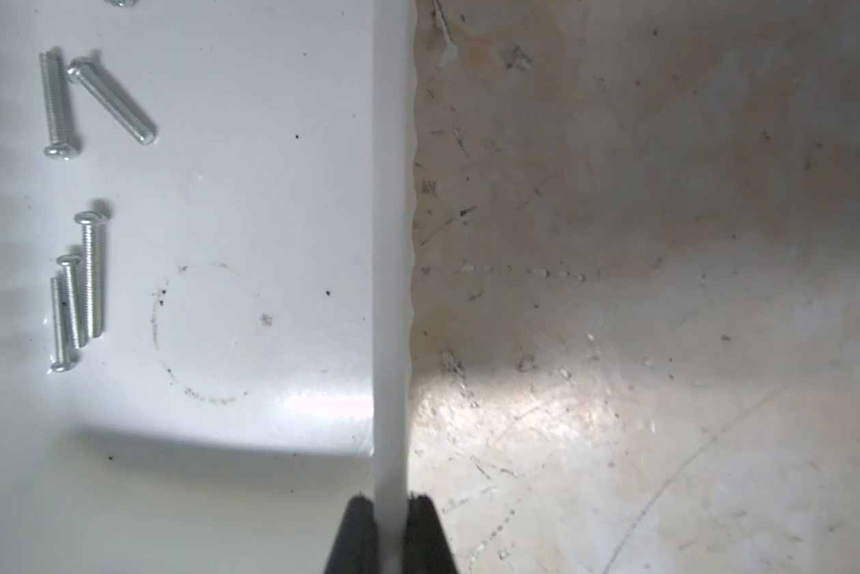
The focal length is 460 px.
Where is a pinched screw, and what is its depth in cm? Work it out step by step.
Location: (85, 76)
Edges: (71, 61), (155, 138)
Size in the image = √((155 - 71)² + (138 - 61)²) = 114 px
Real size ≈ 3.9 cm
Distance from the camera = focal length · real size / size in the image = 460 · 3.9 / 114 = 15.7 cm
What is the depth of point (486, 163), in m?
0.14
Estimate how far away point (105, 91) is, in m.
0.16
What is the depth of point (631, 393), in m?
0.14
